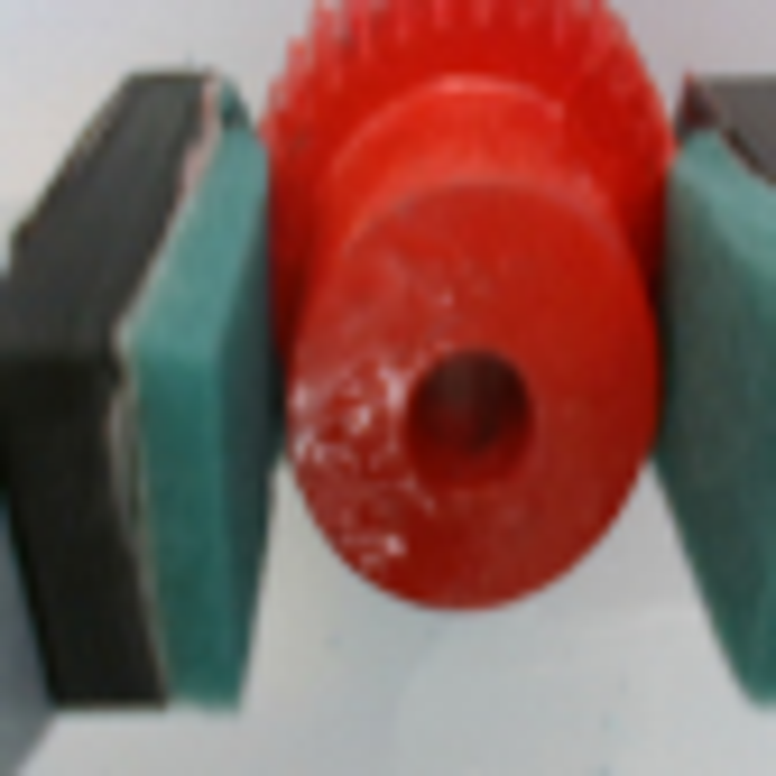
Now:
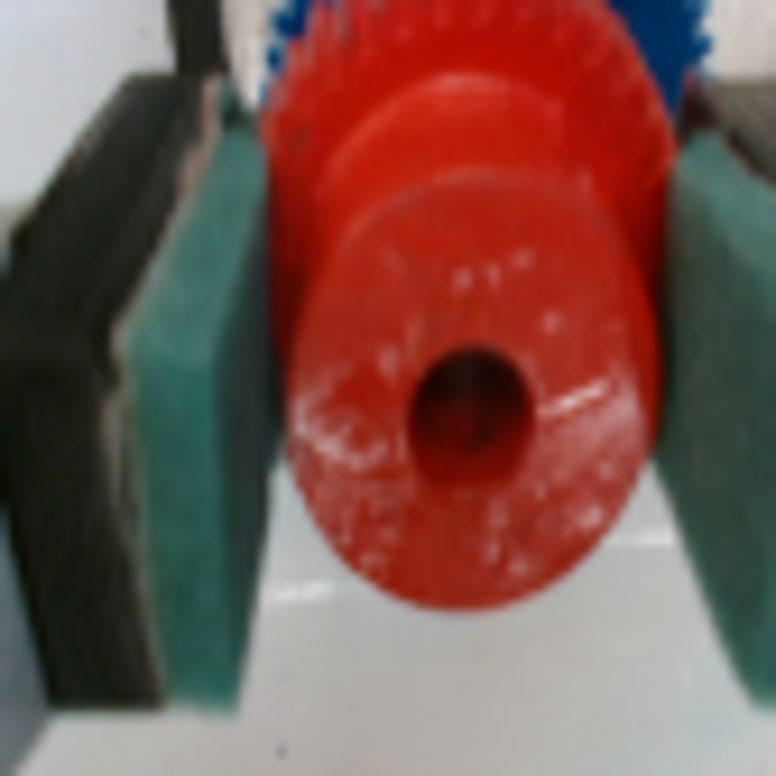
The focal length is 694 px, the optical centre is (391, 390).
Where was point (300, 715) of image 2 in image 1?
out of view
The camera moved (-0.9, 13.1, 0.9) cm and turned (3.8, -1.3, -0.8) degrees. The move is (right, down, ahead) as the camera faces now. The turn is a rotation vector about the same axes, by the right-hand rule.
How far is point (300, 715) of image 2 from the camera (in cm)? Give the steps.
Match in image 1: out of view, so can't triangulate
Estimated depth ≈ 40.3 cm
